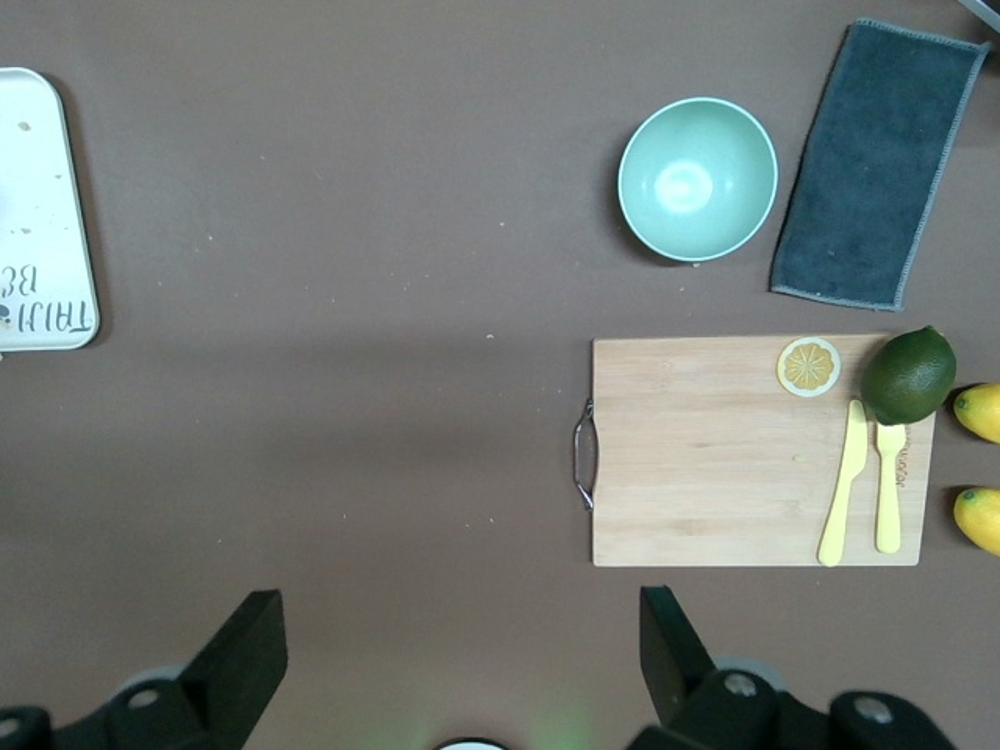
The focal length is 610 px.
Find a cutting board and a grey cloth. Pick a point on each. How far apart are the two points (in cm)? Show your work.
Cutting board: pixel (721, 461), depth ~ 60.1 cm
Grey cloth: pixel (897, 92), depth ~ 53.1 cm
Difference across the image ~ 36.1 cm
Depth difference = 60.1 - 53.1 = 7.0 cm
Distance = sqrt(difference across the image**2 + depth difference**2) = sqrt(36.1**2 + 7.0**2) = 36.8 cm
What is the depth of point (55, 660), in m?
0.691
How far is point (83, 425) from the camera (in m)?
0.633
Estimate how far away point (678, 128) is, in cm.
53.2
